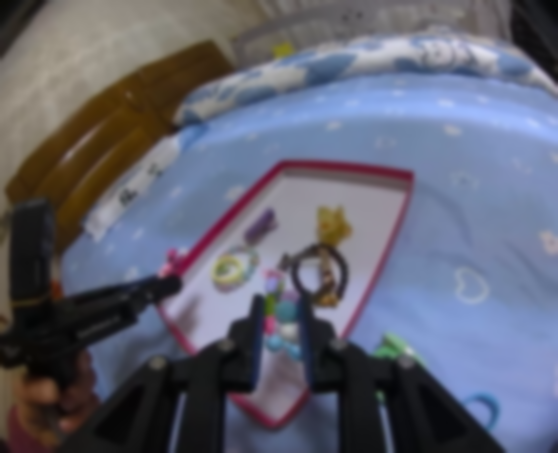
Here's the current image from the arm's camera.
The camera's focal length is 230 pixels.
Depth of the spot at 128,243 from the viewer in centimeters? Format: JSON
{"answer_cm": 47}
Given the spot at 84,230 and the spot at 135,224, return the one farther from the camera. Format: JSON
{"answer": "spot at 84,230"}
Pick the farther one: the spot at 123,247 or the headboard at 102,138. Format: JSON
{"answer": "headboard at 102,138"}
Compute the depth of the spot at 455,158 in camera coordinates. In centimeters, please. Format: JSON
{"answer_cm": 24}
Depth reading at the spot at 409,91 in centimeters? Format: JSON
{"answer_cm": 46}
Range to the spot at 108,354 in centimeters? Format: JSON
{"answer_cm": 23}
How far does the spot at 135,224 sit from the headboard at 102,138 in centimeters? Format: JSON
{"answer_cm": 78}
